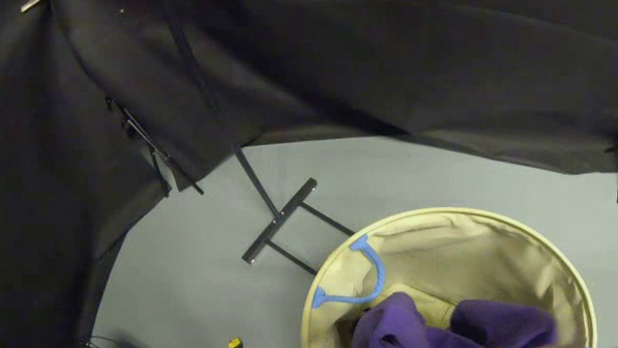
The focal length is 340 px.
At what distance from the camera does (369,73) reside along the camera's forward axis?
71.3 cm

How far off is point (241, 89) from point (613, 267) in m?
1.240

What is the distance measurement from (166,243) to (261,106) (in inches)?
22.31

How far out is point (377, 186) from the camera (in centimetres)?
93.5

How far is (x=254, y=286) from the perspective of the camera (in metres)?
0.815

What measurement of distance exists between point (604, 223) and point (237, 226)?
1147mm

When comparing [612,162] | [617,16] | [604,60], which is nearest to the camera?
[617,16]

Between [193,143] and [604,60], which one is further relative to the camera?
[193,143]

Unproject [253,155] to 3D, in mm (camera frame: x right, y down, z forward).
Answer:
(-191, -70, 1106)

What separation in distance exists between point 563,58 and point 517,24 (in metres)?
0.141

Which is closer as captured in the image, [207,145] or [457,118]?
[457,118]

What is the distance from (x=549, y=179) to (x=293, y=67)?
2.772 ft

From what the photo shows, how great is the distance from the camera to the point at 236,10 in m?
0.645

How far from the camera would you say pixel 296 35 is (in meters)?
0.676

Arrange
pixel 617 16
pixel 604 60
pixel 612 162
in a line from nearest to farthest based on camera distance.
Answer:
pixel 617 16
pixel 604 60
pixel 612 162

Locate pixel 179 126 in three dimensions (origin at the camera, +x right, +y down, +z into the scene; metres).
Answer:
(-0.413, -0.170, 0.978)

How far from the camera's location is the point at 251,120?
3.099 ft

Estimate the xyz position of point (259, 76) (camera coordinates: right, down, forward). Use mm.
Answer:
(-138, -280, 810)

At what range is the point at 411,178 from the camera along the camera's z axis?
36.48 inches

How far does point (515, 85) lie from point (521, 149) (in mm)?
241

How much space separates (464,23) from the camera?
0.530 meters

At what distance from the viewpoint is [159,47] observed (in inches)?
29.40

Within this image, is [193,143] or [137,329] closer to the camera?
[137,329]
